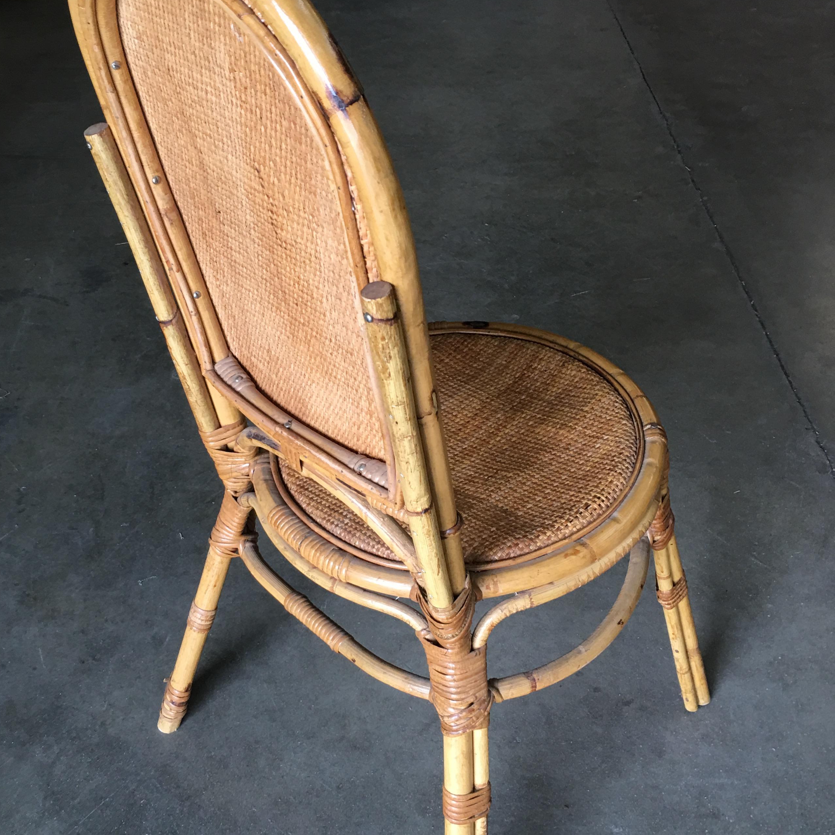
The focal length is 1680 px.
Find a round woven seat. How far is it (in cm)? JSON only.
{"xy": [512, 448], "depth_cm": 161.3}
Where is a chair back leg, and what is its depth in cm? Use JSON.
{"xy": [202, 611], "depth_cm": 185.9}
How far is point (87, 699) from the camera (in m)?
1.979
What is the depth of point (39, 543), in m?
2.214
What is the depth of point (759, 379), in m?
2.417
